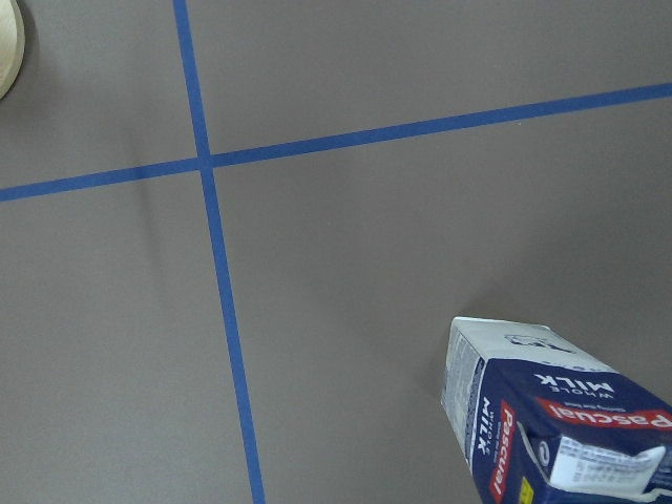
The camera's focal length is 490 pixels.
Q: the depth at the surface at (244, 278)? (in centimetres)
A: 38.4 cm.
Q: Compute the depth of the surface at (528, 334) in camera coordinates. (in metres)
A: It's about 0.327 m away.
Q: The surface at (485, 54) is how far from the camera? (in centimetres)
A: I'd say 36.3 cm.
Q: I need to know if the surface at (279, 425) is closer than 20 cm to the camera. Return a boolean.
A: False
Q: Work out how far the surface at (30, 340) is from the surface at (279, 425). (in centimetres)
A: That's roughly 21.5 cm.
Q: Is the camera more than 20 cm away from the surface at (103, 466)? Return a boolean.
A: True
